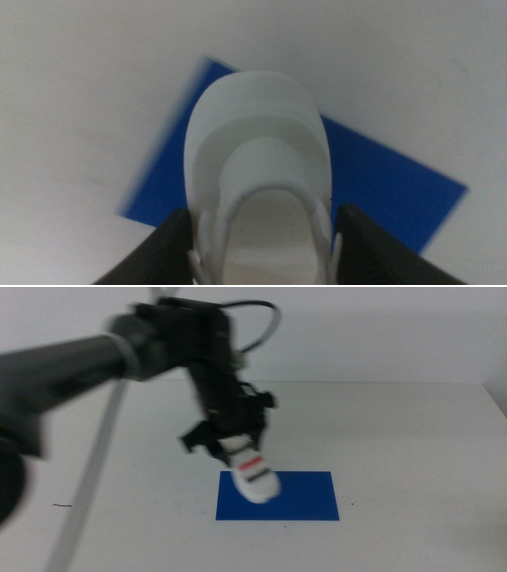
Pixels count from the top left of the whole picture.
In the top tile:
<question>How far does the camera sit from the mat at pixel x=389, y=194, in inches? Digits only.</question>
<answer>8.4</answer>
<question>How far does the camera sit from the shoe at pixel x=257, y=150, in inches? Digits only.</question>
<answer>5.1</answer>
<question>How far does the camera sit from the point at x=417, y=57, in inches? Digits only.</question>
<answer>7.6</answer>
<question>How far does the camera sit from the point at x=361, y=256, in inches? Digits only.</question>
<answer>3.7</answer>
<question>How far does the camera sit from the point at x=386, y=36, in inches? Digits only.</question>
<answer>7.4</answer>
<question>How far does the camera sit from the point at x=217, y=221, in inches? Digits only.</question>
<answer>4.9</answer>
